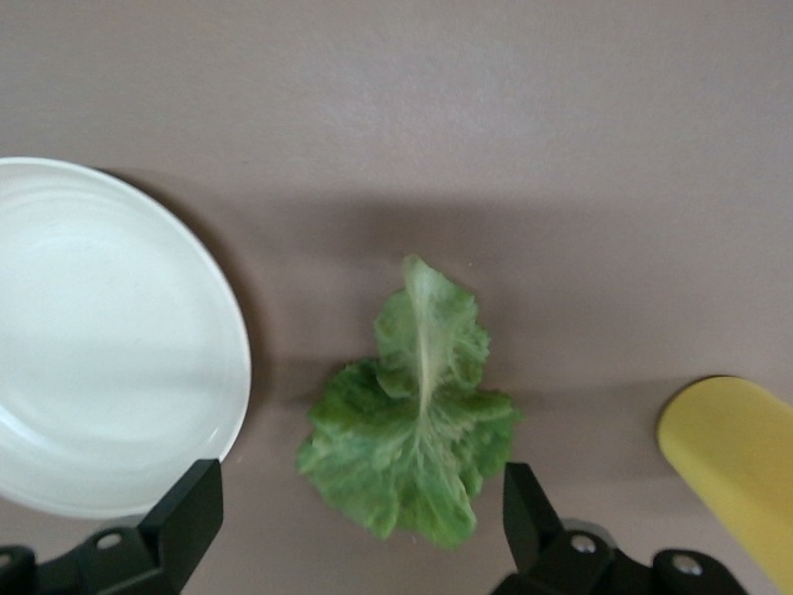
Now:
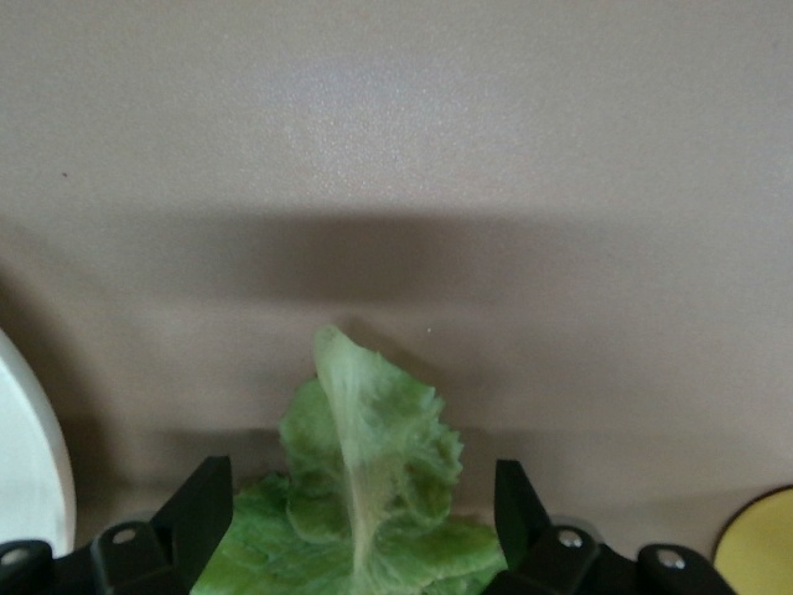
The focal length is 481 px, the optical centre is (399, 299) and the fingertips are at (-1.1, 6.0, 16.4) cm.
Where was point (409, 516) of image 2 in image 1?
[455, 381]
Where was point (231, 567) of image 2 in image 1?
[340, 412]
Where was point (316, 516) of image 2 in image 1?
[395, 381]
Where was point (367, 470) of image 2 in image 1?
[432, 346]
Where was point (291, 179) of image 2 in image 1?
[386, 165]
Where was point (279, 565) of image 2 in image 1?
[370, 414]
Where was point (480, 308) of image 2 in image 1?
[503, 250]
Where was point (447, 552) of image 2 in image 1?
[479, 406]
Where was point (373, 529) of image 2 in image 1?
[432, 388]
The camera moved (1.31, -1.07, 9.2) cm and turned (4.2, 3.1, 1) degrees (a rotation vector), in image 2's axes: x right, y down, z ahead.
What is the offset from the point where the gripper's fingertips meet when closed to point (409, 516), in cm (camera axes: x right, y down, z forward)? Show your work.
Match in image 1: (455, 381)
Lens distortion: small
Corrected for the turn = (455, 381) rotated by (-4.2, -3.1, -1) degrees = (431, 417)
Parallax in y = 417 − 516 = -99 px
Pixels from centre = 417 − 299 = 118 px
Depth = (focal length × move down − pixels from centre × move ahead) / parallax = (481 × (-1.07) − 118 × 9.2) / (-99) = (-514.67 − 1085.6) / (-99) = -1600.27 / (-99) = 16.2 cm
Right of the camera = (x − centre x) × depth / focal length = (409 − 399) × 16.2 / 481 = 0.3 cm
Down from the camera = (y − centre y) × depth / focal length = (516 − 299) × 16.2 / 481 = 7.3 cm
From the fingertips = (right, down, depth) − fingertips = (0.3, 7.3, 16.2) − (-1.1, 6.0, 16.4) = (1.4, 1.3, -0.2) cm
If I closed now, would that point be between the fingertips? maybe
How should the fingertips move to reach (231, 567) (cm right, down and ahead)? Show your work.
Match in image 1: (340, 412)
Lens distortion: small
Corrected for the turn = (340, 412) rotated by (-4.2, -3.1, -1) degrees = (314, 452)
Parallax in y = 452 − 567 = -115 px
Pixels from centre = 452 − 299 = 153 px
Depth = (focal length × move down − pixels from centre × move ahead) / parallax = (481 × (-1.07) − 153 × 9.2) / (-115) = (-514.67 − 1407.6) / (-115) = -1922.27 / (-115) = 16.7 cm
Right of the camera = (x − centre x) × depth / focal length = (231 − 399) × 16.7 / 481 = -5.8 cm
Down from the camera = (y − centre y) × depth / focal length = (567 − 299) × 16.7 / 481 = 9.3 cm
From the fingertips = (right, down, depth) − fingertips = (-5.8, 9.3, 16.7) − (-1.1, 6.0, 16.4) = (-4.7, 3.3, 0.3) cm
If I closed now, would that point be between the fingertips? no
